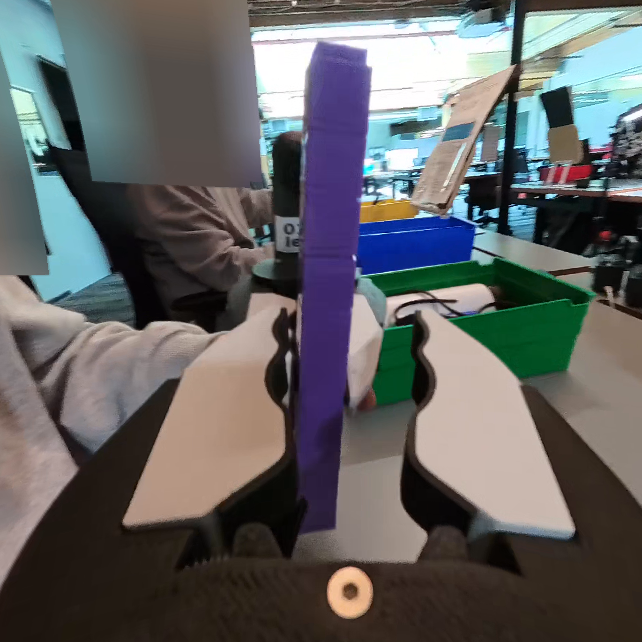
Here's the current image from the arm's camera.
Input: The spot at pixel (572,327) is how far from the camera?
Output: 41.6 centimeters
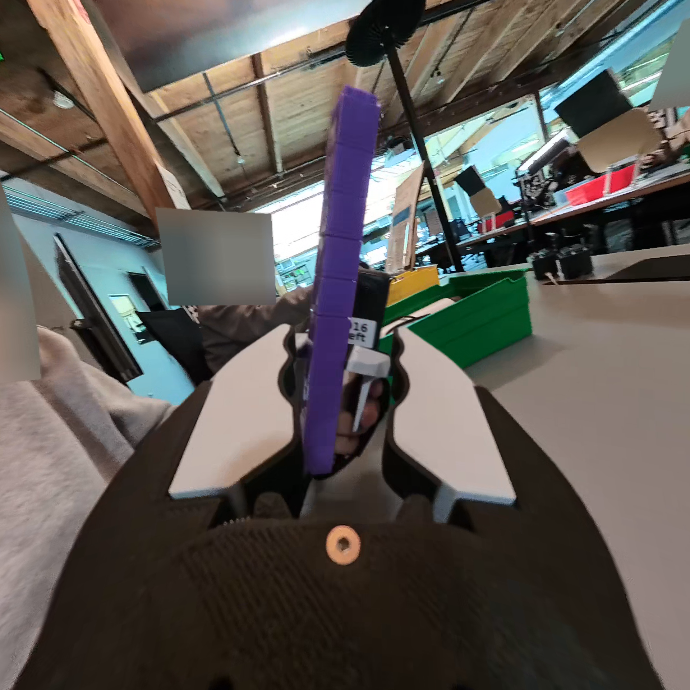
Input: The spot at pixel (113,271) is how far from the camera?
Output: 436.7 centimeters
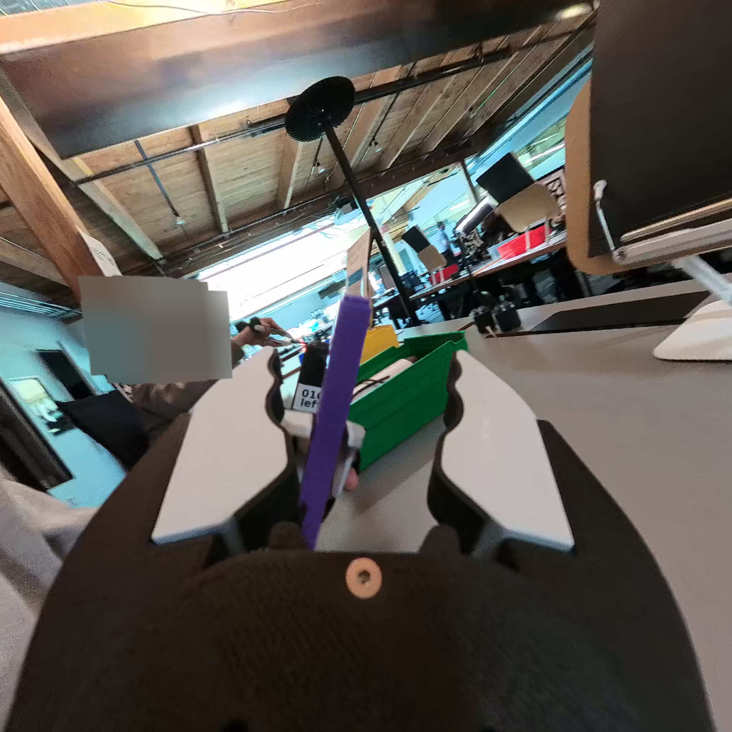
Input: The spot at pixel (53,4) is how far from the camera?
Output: 130.2 centimeters
